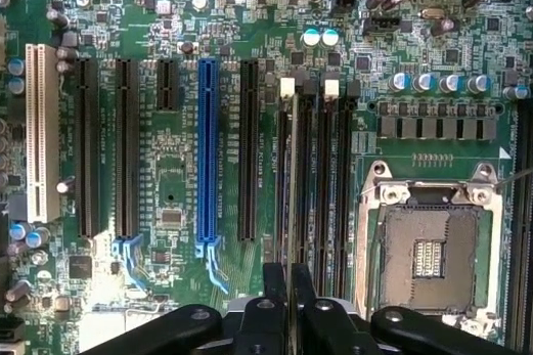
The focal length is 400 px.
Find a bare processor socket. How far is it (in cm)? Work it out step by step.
Location: (430, 256)
Edges: (356, 242), (499, 248)
Size in the image = √((499 − 356)² + (248 − 242)²) = 143 px
Real size ≈ 7.6 cm
Distance from the camera = focal length × real size ÷ size in the image = 400 × 7.6 ÷ 143 = 21.3 cm
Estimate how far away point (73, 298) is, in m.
0.211
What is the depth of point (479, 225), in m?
0.209
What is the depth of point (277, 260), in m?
0.209
